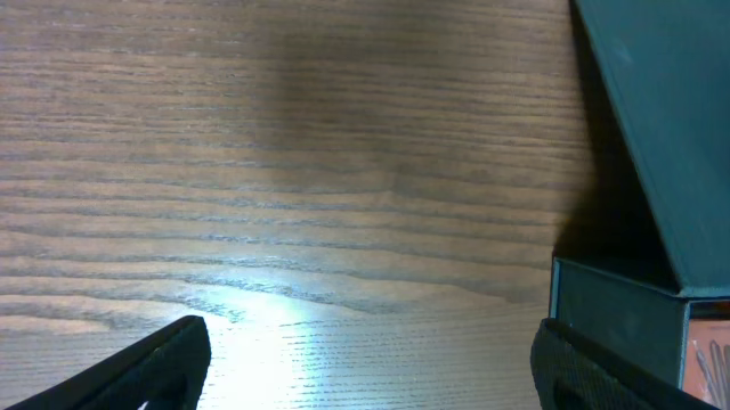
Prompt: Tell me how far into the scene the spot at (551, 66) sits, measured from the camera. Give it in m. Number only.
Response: 0.216

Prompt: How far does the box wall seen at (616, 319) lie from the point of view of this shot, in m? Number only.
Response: 0.179

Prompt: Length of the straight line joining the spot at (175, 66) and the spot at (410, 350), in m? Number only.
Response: 0.201

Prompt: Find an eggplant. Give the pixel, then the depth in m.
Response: Eggplant not visible.

